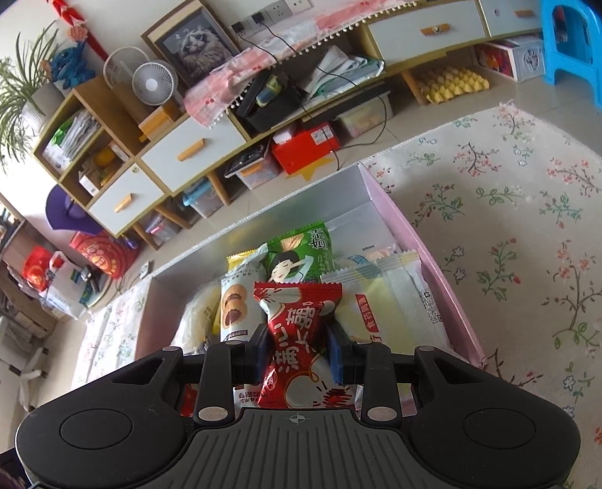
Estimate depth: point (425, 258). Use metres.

The depth is 0.153 m.

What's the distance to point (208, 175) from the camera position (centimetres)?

I'd estimate 101.6 cm.

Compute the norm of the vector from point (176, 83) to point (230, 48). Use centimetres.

It's about 24.6 cm.

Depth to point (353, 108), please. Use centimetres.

About 88.0 cm.

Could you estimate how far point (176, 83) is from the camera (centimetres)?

Estimated at 84.9 cm.

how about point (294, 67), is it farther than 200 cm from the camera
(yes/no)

No.

